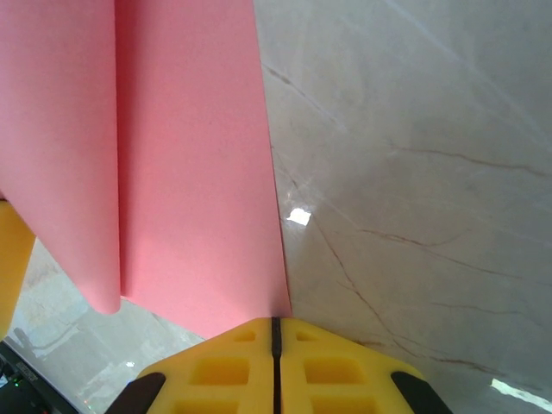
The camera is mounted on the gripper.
Could you estimate how much farther the spot at (50, 303) is from the camera than the spot at (215, 346)? (Unit: centimeters)
=> My estimate is 15.0 centimeters.
I want to know how far the spot at (426, 368) is from the camera. (Unit: centimeters)
=> Looks like 7.1 centimeters.
Depth reading at the spot at (29, 165)? (Unit: centimeters)
=> It's 7.9 centimeters away.
How far from the spot at (50, 303) is the spot at (346, 266)? (Unit: centimeters)
=> It's about 22.9 centimeters.
From where this photo was taken, how far away is the spot at (346, 266)? (Unit: centimeters)
=> About 7.1 centimeters from the camera.
What's the spatial distance between the spot at (426, 368) and the spot at (46, 118)? (Unit: centimeters)
=> Approximately 9.7 centimeters.
At what distance from the camera does the spot at (183, 44) appear? (Unit: centimeters)
=> It's roughly 6.8 centimeters from the lens.
Compute the depth of the spot at (46, 118) in camera coordinates. (Unit: centimeters)
=> That's 7.2 centimeters.
